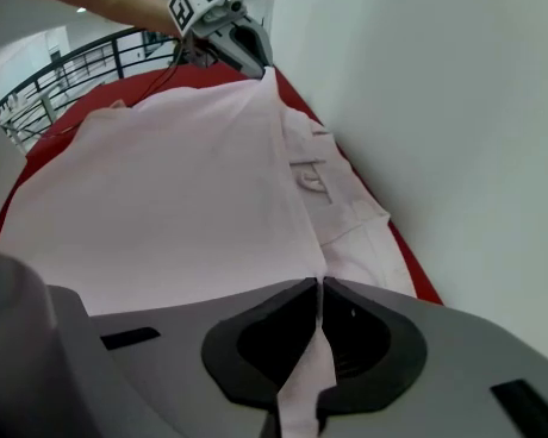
| estimated depth of the spot at 481,142 | 6.1 centimetres |
| depth to the spot at 188,79 | 43.0 centimetres |
| Euclidean the spot at 416,212–the spot at 347,221 | 6.9 centimetres |
| depth order the spot at 313,137 vs the spot at 416,212 - farther | the spot at 313,137 |
| the spot at 447,257 distance from lens | 10.9 centimetres |
